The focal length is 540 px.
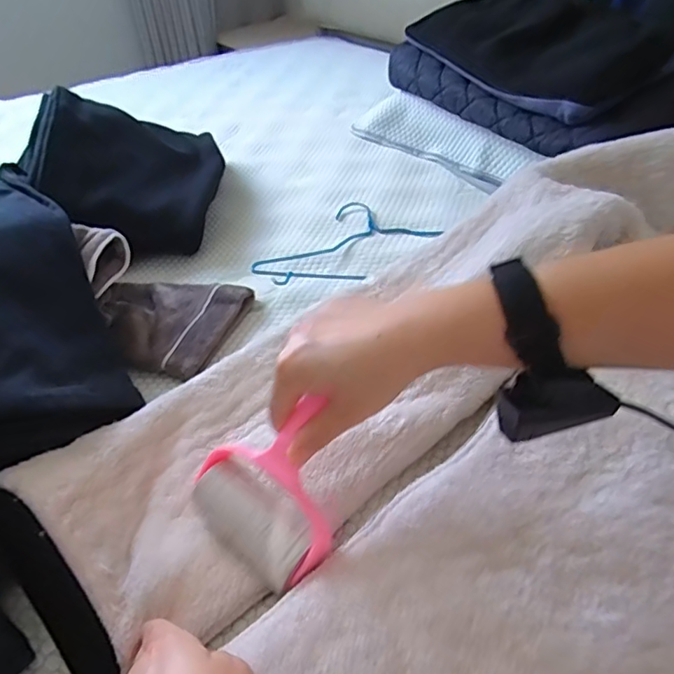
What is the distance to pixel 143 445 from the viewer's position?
462mm

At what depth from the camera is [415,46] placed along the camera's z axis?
100.9 cm

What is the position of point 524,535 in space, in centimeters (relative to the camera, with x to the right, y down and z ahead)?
(13.6, 14.4, 38.1)

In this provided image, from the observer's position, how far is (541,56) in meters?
0.845

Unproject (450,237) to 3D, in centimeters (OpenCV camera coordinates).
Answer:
(14.1, -12.2, 66.8)

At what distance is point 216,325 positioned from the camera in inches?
24.87

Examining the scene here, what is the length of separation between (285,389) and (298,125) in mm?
946

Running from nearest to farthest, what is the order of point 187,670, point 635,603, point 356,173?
point 187,670 → point 635,603 → point 356,173

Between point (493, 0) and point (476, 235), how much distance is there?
0.586 meters

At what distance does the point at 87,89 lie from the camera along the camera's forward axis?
1.448 m

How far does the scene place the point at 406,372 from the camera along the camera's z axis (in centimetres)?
32.4

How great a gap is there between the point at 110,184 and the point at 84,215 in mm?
77

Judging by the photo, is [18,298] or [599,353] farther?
[18,298]

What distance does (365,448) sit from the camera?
44.2 centimetres

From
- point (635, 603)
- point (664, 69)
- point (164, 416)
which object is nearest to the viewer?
point (635, 603)

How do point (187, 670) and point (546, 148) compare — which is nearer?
point (187, 670)

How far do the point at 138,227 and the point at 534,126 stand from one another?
589 mm

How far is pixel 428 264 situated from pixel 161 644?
1.603ft

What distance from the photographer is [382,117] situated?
1.094 m

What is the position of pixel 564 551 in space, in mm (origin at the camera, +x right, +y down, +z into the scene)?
(162, 153, 374)

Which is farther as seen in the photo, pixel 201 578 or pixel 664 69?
pixel 664 69

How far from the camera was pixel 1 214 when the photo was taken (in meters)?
0.598

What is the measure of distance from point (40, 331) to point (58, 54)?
2.073 meters
